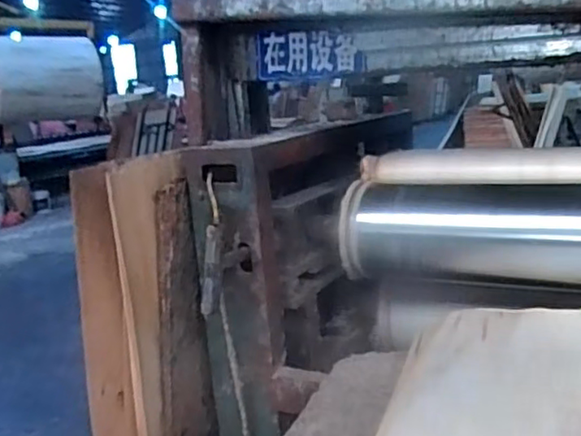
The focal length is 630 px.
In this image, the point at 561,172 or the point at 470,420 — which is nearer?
the point at 470,420

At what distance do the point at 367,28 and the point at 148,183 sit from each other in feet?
1.718

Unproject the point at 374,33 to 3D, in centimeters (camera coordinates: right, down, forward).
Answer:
(15.9, -34.9, 118.3)

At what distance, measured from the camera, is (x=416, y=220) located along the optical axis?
1250mm

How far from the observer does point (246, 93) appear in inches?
53.53

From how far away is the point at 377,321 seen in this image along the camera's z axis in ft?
5.064

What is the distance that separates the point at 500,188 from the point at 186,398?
809mm

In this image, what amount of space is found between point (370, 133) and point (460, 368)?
1.139m

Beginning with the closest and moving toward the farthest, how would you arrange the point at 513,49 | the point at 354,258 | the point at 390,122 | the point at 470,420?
the point at 470,420
the point at 513,49
the point at 354,258
the point at 390,122

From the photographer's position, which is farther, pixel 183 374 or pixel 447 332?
pixel 183 374

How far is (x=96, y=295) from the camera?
50.45 inches

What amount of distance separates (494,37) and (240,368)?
80.5 centimetres

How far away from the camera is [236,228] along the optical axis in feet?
4.149

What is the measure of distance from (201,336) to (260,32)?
66.1 centimetres

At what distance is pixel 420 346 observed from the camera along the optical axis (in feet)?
3.738

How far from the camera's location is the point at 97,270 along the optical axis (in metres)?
1.275

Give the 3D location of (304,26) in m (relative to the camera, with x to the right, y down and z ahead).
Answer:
(0.028, -0.380, 1.246)

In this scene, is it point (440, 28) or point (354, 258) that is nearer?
point (440, 28)

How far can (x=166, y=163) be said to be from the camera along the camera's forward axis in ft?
4.273

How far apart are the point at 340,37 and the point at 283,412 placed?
2.499ft

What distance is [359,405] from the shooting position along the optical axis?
1.061 m

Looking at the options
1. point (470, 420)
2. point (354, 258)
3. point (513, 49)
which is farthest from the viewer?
point (354, 258)

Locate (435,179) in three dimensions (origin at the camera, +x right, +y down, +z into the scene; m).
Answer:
(0.304, -0.081, 1.305)
